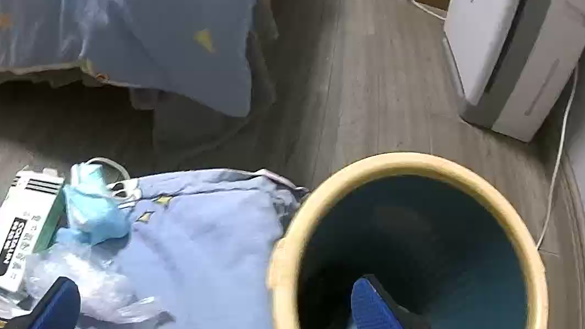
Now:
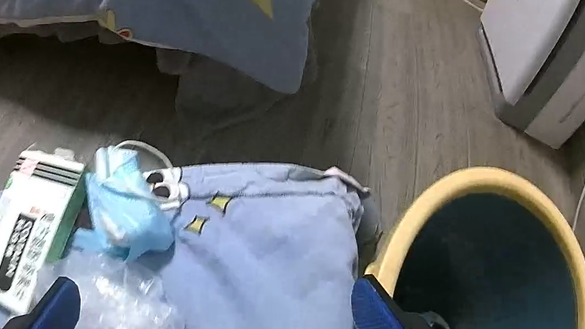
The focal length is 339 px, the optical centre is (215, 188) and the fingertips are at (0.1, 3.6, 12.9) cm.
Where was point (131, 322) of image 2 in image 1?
[90, 286]
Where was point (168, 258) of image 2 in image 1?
[124, 244]
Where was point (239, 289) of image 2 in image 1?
[177, 263]
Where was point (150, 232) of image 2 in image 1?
[109, 222]
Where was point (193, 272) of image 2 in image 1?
[142, 252]
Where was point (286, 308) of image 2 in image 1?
[215, 277]
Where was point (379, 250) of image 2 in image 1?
[289, 227]
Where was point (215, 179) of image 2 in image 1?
[162, 184]
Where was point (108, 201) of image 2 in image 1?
[78, 200]
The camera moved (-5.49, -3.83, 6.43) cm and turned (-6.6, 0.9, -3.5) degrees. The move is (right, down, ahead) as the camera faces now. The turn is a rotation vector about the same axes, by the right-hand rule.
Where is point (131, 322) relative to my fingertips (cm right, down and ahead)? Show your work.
Match in image 1: (90, 286)
Lens distortion: significant, but it mostly cancels in the depth
Corrected for the turn = (90, 286) rotated by (6.6, -0.9, 3.5) degrees = (83, 238)
Disparity in y = 238 − 322 = -84 px
Pixels from centre = 238 − 188 = 50 px
Depth = (focal length × move down − pixels from centre × move ahead) / disparity = (339 × (-3.83) − 50 × 6.43) / (-84) = (-1298.37 − 321.5) / (-84) = -1619.87 / (-84) = 19.3 cm
Right of the camera ≈ -5.1 cm
Down from the camera ≈ 8.2 cm
From the fingertips = (right, down, depth) − fingertips = (-5.1, 8.2, 19.3) − (0.1, 3.6, 12.9) = (-5.2, 4.6, 6.4) cm
Between the fingers? no
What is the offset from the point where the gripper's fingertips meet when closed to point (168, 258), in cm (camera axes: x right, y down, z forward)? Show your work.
Match in image 1: (124, 244)
Lens distortion: small
Corrected for the turn = (124, 244) rotated by (6.6, -0.9, 3.5) degrees = (117, 199)
Disparity in y = 199 − 258 = -59 px
Pixels from centre = 199 − 188 = 11 px
Depth = (focal length × move down − pixels from centre × move ahead) / disparity = (339 × (-3.83) − 11 × 6.43) / (-59) = (-1298.37 − 70.73) / (-59) = -1369.1 / (-59) = 23.2 cm
Right of the camera = (x − centre x) × depth / focal length = (168 − 215) × 23.2 / 339 = -3.2 cm
Down from the camera = (y − centre y) × depth / focal length = (258 − 188) × 23.2 / 339 = 4.8 cm
From the fingertips = (right, down, depth) − fingertips = (-3.2, 4.8, 23.2) − (0.1, 3.6, 12.9) = (-3.3, 1.2, 10.3) cm
Between the fingers? no
